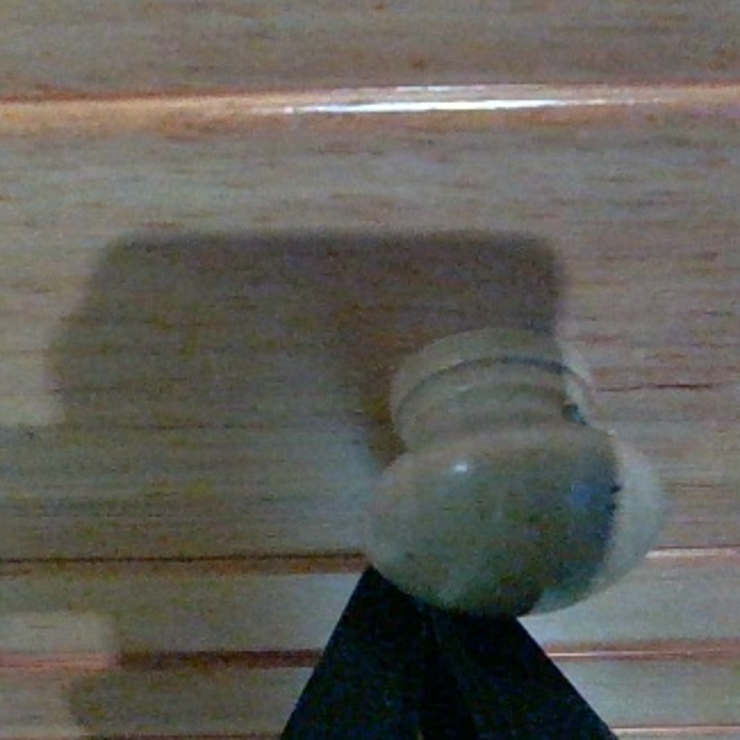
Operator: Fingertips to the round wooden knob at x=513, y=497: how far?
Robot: Roughly 1.3 inches
